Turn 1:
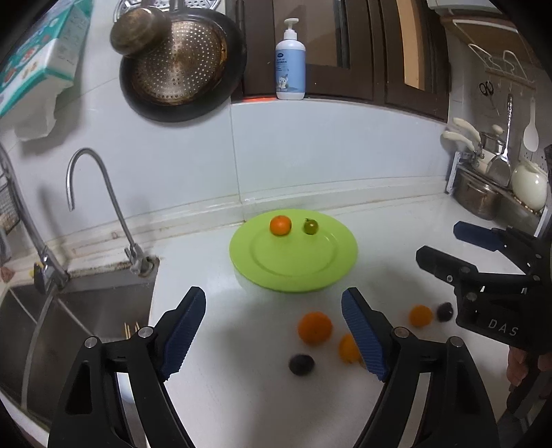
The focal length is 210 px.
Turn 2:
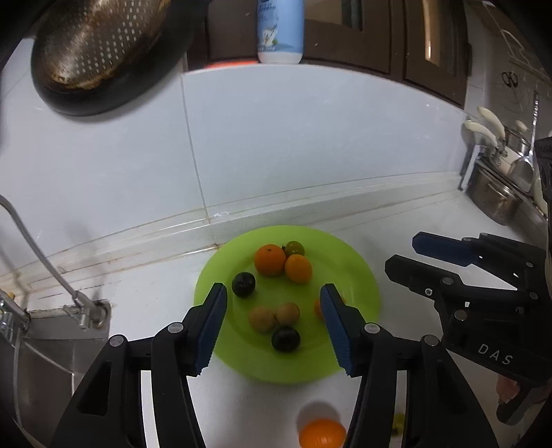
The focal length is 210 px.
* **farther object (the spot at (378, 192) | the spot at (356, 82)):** the spot at (378, 192)
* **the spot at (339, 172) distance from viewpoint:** 322 mm
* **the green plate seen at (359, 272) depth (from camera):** 255 mm
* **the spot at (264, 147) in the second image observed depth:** 259 mm
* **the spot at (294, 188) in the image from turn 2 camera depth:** 317 mm
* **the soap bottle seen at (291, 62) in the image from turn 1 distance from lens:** 303 mm
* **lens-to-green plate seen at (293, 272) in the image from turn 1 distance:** 325 mm
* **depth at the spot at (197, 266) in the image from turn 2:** 292 mm
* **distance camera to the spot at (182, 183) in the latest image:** 253 mm
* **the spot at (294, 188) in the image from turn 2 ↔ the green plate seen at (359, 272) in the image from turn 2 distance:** 155 mm
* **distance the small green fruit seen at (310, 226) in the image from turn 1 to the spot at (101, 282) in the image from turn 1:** 456 mm
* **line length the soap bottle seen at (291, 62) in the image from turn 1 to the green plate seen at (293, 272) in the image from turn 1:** 386 mm
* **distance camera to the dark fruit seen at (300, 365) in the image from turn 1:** 190 mm
